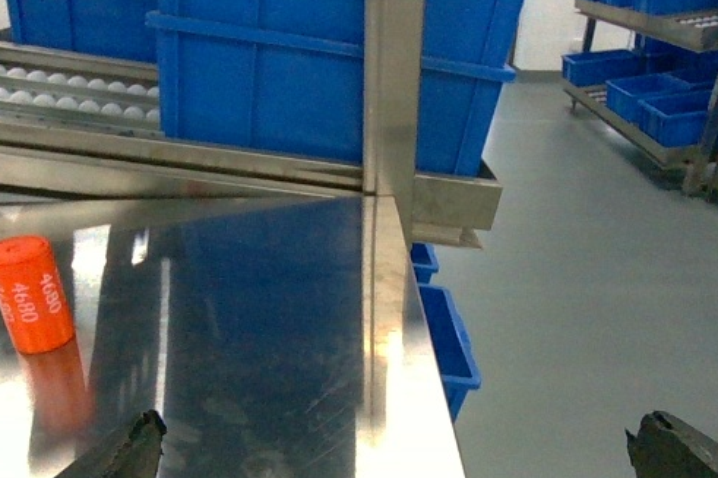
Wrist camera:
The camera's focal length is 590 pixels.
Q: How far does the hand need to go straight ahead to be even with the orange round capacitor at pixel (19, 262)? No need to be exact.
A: About 30 cm, forward only.
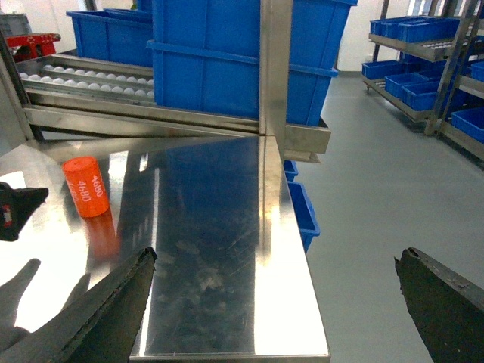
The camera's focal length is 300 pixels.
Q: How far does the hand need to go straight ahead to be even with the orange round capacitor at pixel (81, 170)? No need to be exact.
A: About 30 cm, forward only.
